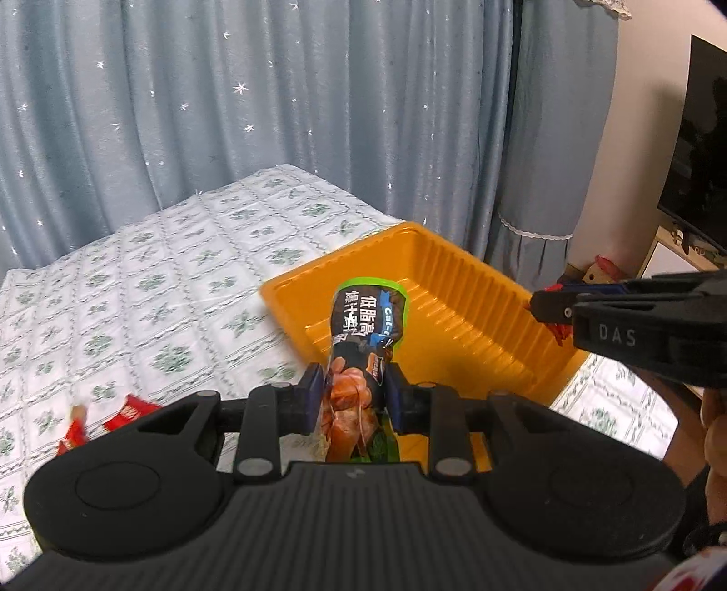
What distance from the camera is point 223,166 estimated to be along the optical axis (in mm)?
770

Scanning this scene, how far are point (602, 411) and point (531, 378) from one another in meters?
0.09

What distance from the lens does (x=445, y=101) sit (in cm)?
107.9

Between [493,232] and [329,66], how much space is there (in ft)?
3.30

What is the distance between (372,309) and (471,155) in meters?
1.26

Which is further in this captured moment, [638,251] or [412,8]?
[638,251]

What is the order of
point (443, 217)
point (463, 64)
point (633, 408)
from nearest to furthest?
1. point (633, 408)
2. point (463, 64)
3. point (443, 217)

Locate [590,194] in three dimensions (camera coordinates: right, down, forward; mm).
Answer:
(1071, -423, 1226)

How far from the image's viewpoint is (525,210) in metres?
1.19

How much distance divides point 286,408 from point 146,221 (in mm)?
704

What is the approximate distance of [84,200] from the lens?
59.5 cm

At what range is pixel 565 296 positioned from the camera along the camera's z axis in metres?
0.15

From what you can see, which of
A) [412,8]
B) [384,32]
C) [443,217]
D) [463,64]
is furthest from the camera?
[443,217]

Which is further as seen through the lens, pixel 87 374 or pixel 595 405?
pixel 87 374

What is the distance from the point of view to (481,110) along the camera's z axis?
3.705 feet

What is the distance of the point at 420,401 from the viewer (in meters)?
0.10

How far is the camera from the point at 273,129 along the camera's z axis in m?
0.75

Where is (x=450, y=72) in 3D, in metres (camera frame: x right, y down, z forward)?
(0.347, -0.773, 1.012)

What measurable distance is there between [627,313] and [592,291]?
0.164 feet

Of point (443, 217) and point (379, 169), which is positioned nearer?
point (379, 169)

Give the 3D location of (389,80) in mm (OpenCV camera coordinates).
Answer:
(98, -574, 815)

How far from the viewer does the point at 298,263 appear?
477mm

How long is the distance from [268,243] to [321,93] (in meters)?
0.56
